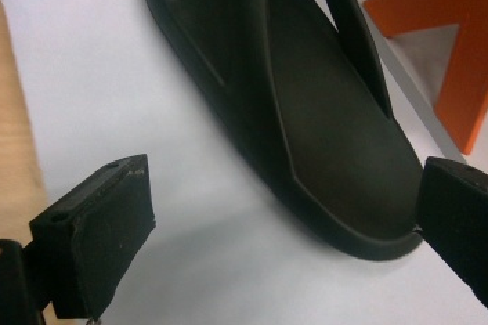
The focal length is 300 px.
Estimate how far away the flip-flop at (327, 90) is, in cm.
18.9
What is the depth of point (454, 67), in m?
0.195
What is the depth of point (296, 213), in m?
0.165
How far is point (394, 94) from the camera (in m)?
0.233
